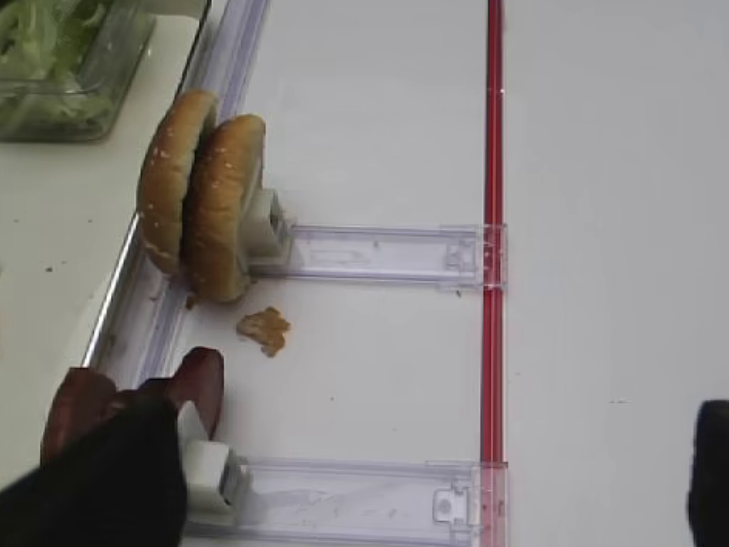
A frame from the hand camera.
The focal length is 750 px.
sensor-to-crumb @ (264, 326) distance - 0.377 metres
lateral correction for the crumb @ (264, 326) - left
